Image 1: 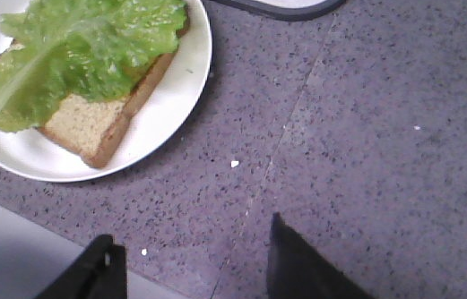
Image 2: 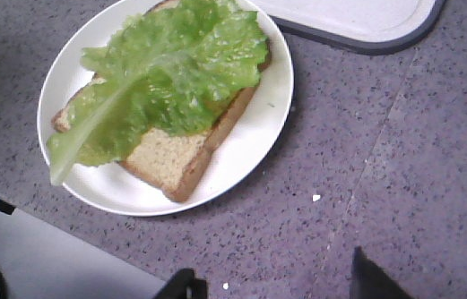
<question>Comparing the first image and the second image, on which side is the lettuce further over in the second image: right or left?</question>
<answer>right</answer>
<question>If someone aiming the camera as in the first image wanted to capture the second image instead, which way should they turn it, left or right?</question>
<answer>left</answer>
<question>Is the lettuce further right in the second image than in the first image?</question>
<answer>yes</answer>
